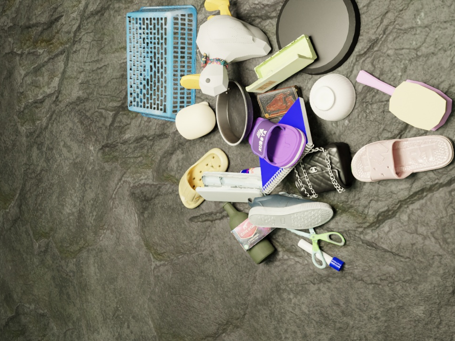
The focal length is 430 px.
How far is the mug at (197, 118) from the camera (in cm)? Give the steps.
Opposite edges: (176, 129), (214, 113)
Actual size ≈ 12.5 cm
Size in pixels = √((214 − 176)² + (129 − 113)²) = 41 px
Distance from the camera = focal length × actual size ÷ size in pixels = 430 × 12.5 ÷ 41 = 131.1 cm
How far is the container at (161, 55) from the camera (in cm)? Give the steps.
Opposite edges: (162, 5), (161, 119)
Actual size ≈ 36.1 cm
Size in pixels = √((162 − 161)² + (119 − 5)²) = 114 px
Distance from the camera = focal length × actual size ÷ size in pixels = 430 × 36.1 ÷ 114 = 136.2 cm
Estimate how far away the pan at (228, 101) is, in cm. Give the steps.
Opposite edges: (217, 58), (238, 144)
Actual size ≈ 25.7 cm
Size in pixels = √((238 − 217)² + (144 − 58)²) = 89 px
Distance from the camera = focal length × actual size ÷ size in pixels = 430 × 25.7 ÷ 89 = 124.2 cm
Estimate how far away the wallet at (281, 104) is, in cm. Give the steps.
Opposite edges: (259, 106), (300, 94)
Actual size ≈ 11.6 cm
Size in pixels = √((300 − 259)² + (106 − 94)²) = 43 px
Distance from the camera = focal length × actual size ÷ size in pixels = 430 × 11.6 ÷ 43 = 116.0 cm
